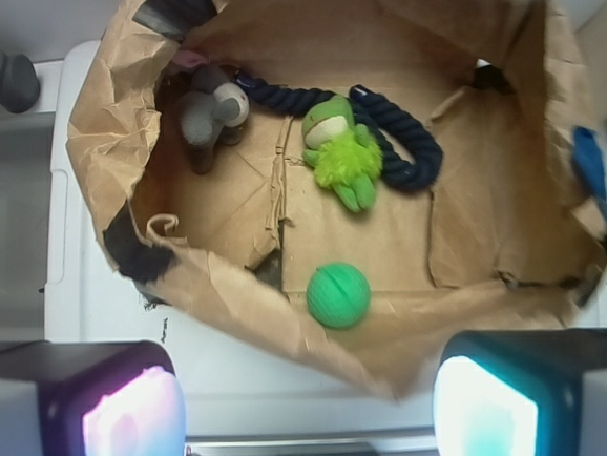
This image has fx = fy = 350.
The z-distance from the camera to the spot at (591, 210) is 5.6 inches.
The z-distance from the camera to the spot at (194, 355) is 9.3 inches.
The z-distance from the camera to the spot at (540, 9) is 6.4 inches.
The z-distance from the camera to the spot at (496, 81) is 9.8 inches.
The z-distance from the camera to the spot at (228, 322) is 5.1 inches.
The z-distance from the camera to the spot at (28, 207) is 12.0 inches.
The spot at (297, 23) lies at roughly 9.1 inches from the camera.
